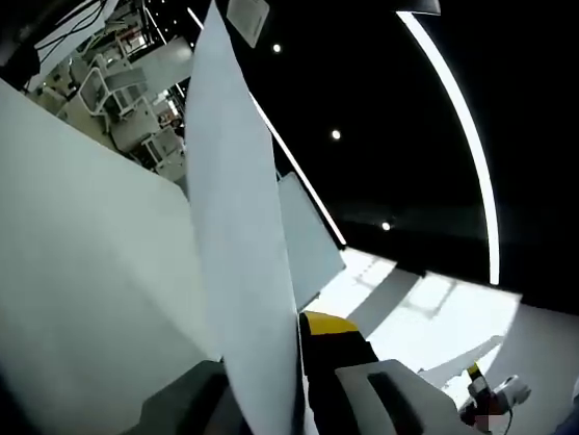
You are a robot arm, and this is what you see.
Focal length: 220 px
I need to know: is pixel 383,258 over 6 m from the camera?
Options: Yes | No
No
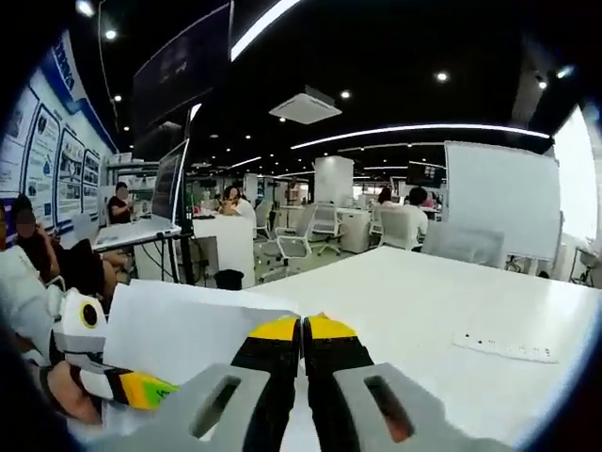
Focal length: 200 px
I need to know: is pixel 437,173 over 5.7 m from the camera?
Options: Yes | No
No
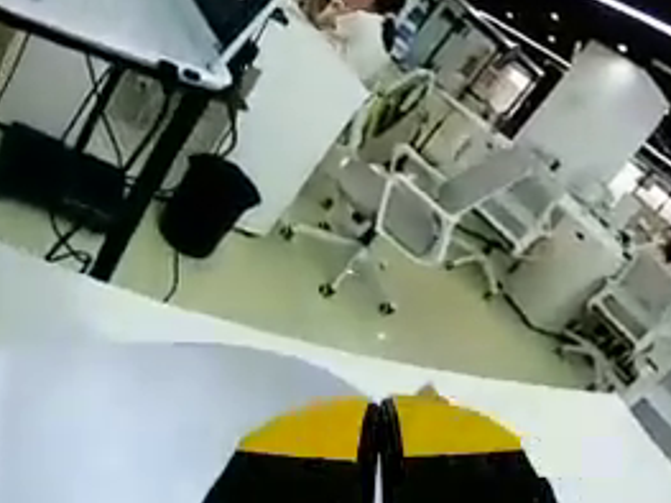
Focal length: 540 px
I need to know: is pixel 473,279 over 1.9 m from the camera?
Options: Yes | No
Yes
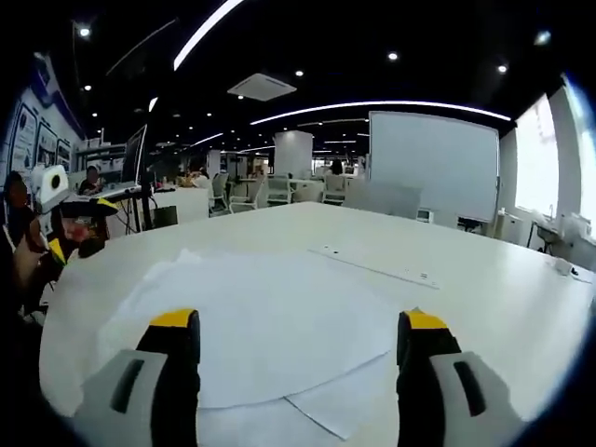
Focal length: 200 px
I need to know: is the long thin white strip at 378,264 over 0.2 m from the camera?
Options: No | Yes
Yes
